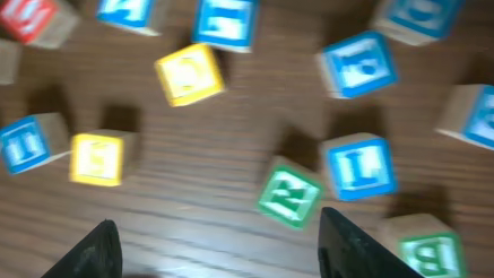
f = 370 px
Operator: What distance separates the yellow cube at [188, 71] from the camera?
A. 8 inches B. 18 inches
Robot: A. 8 inches
Operator: Looking at this photo, what's the depth of the block at [492, 118]?
A. 7 inches B. 22 inches C. 13 inches
Robot: A. 7 inches
Operator: left or right to line up w/ the yellow cube at [188, 71]?
A. right B. left
Robot: B. left
Operator: need to line the fingers up with the block at [492, 118], which way, left or right?
A. left B. right
Robot: B. right
